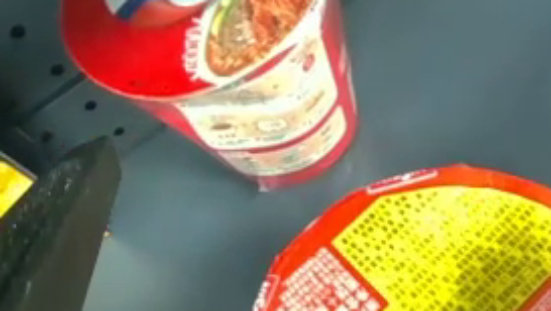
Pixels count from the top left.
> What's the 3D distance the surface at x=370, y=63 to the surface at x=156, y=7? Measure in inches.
Straight line: 5 in.
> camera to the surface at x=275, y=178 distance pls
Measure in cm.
Estimated at 30 cm.
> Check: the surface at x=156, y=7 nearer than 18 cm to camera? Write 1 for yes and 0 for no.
0
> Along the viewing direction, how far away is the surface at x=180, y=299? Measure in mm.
Close to 298 mm.
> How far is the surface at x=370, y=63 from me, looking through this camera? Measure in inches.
Close to 13 in.
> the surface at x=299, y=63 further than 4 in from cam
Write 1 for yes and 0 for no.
1
